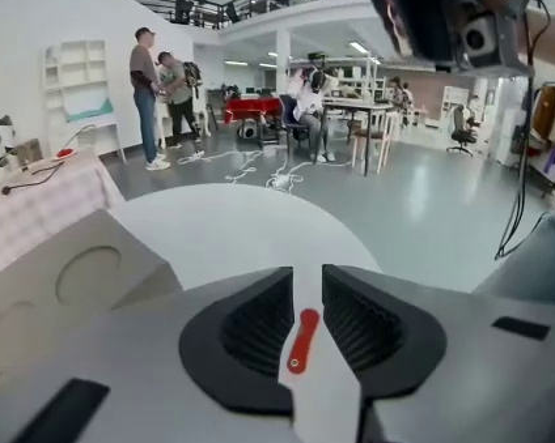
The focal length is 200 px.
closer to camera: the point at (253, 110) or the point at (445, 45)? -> point at (445, 45)
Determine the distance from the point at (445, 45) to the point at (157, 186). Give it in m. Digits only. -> 2.18
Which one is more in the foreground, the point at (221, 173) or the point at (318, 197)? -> point at (318, 197)
